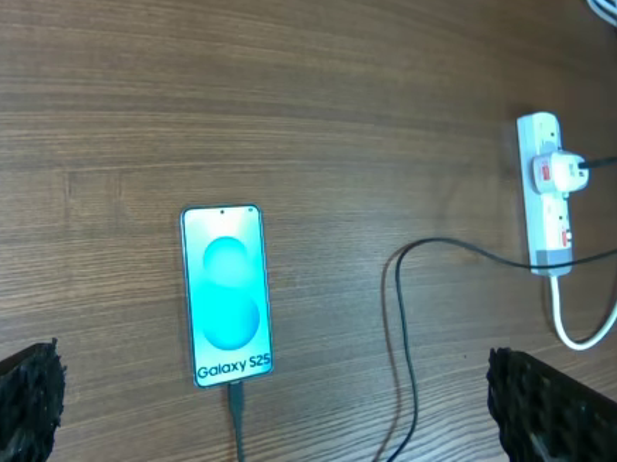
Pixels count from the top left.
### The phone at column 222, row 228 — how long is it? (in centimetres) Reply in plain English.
End to end, the phone at column 222, row 228 spans about 14.4 cm.

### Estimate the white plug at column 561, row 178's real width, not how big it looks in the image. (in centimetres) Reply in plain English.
The estimated width of the white plug at column 561, row 178 is 6.5 cm.

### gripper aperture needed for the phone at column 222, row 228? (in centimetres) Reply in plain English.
The phone at column 222, row 228 measures 6.8 cm across.

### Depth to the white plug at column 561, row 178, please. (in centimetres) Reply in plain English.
The camera sees the white plug at column 561, row 178 at a depth of 53.6 cm.

